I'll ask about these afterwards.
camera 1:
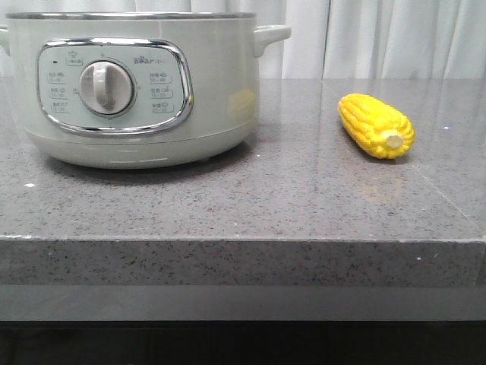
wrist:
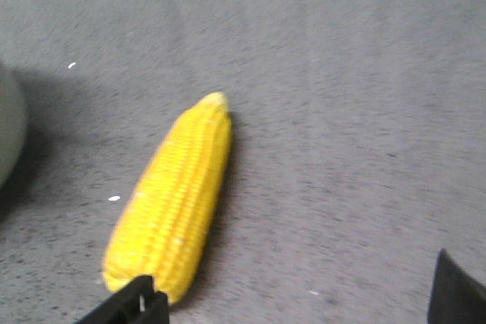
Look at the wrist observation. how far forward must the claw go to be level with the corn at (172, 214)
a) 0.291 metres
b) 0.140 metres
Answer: b)
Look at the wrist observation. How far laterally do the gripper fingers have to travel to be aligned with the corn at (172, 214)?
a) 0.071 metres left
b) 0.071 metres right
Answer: a)
